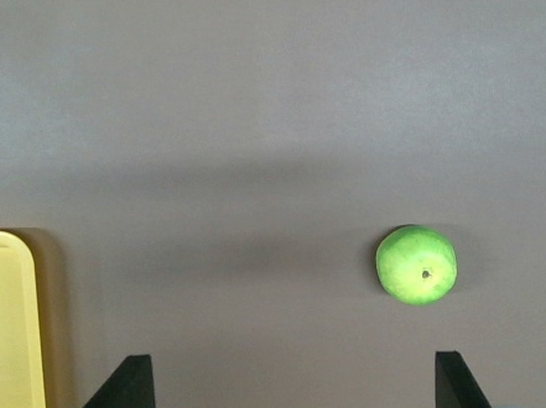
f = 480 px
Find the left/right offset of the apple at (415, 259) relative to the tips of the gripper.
Right by 0.098 m.
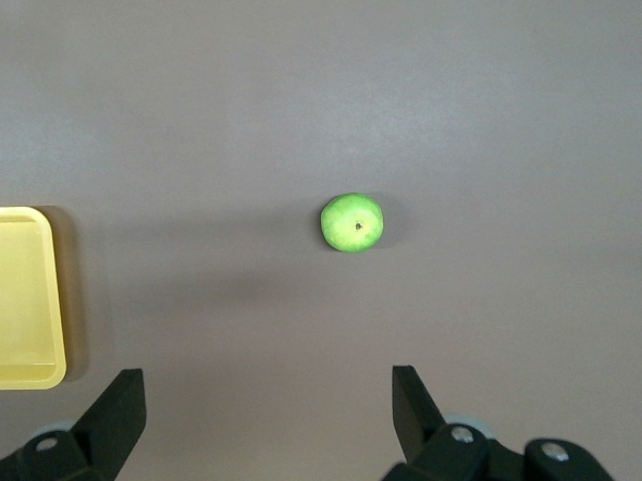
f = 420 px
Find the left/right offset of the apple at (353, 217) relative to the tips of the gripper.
Right by 0.082 m.
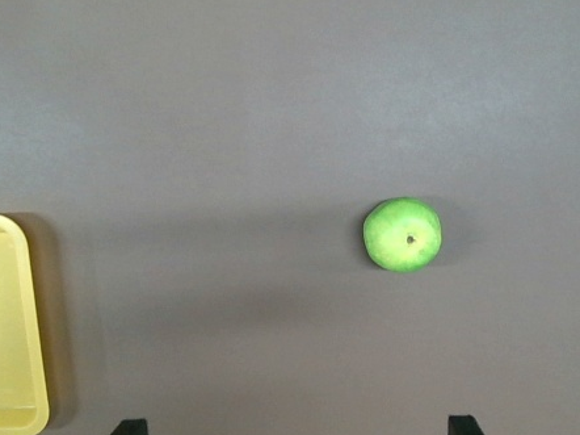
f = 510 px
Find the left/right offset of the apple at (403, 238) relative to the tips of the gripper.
Right by 0.082 m.
